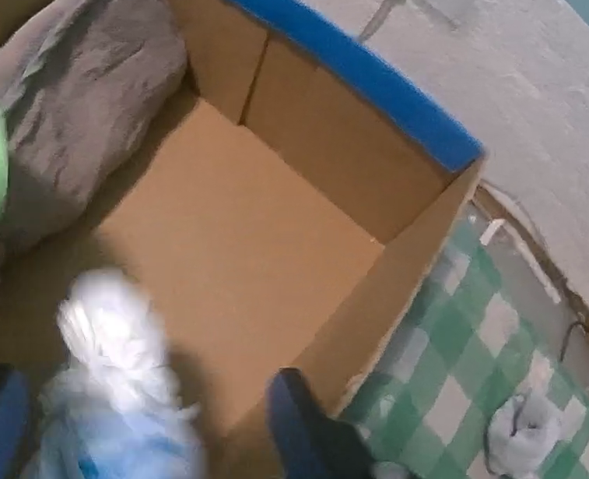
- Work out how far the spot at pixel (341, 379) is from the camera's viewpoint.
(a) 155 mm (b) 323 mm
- a
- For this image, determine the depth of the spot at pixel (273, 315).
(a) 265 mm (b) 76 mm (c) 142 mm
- a
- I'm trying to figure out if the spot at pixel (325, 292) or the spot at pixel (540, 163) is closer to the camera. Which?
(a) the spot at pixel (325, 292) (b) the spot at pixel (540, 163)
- a
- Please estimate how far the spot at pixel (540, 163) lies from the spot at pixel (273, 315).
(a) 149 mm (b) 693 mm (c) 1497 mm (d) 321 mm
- b
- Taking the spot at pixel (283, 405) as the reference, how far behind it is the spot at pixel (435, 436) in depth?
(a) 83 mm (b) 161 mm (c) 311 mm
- b
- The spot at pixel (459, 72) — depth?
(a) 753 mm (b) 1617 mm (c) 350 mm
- a
